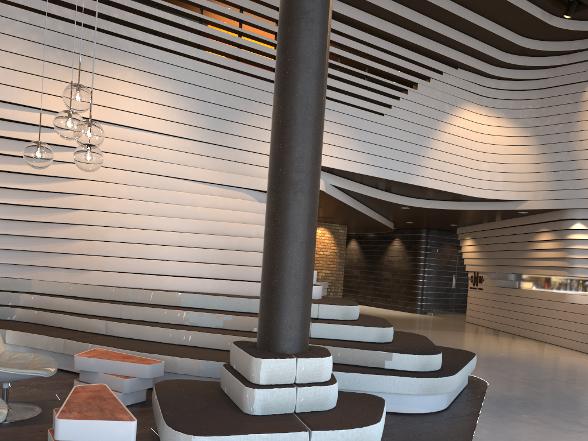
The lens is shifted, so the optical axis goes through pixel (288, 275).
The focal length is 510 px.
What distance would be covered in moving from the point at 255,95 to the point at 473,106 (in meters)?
4.88

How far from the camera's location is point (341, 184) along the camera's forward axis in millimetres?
8802

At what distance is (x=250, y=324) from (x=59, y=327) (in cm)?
236

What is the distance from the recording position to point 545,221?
1036cm

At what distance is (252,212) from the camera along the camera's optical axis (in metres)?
7.07

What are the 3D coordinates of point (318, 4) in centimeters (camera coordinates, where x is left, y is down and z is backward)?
(-21, -184, -344)

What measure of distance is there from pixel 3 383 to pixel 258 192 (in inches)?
170

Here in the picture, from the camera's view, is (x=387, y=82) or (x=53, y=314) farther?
(x=387, y=82)

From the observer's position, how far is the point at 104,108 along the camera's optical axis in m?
6.10

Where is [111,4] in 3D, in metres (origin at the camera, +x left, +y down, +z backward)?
(2.16, -3.30, -6.17)

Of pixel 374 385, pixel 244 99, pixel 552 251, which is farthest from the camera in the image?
pixel 552 251

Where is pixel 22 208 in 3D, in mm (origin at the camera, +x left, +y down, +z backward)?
(3187, -797, -6065)

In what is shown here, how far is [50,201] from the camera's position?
604 centimetres

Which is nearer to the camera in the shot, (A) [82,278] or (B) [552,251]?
(A) [82,278]

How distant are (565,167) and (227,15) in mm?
6748

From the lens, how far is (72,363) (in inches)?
213

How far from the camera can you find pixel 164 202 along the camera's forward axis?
6.48 metres

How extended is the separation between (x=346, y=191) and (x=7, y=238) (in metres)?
5.56

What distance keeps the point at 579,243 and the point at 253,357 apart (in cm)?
882

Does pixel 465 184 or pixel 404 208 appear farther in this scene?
pixel 404 208

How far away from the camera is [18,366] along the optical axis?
405 cm

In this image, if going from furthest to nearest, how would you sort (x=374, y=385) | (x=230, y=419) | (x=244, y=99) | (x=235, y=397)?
(x=244, y=99), (x=374, y=385), (x=235, y=397), (x=230, y=419)

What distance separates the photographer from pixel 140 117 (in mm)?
6344
